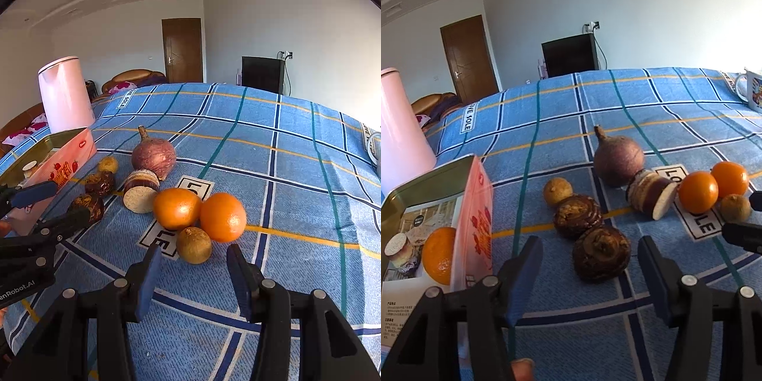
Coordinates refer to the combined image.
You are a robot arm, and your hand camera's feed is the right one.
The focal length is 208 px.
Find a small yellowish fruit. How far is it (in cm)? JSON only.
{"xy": [557, 191], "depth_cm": 17.5}
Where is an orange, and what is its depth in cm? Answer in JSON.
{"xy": [439, 254], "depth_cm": 11.4}
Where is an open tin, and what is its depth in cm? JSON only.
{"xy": [426, 179], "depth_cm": 19.9}
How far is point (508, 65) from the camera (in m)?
3.049
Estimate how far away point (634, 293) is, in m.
0.117
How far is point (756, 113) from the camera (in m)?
0.326
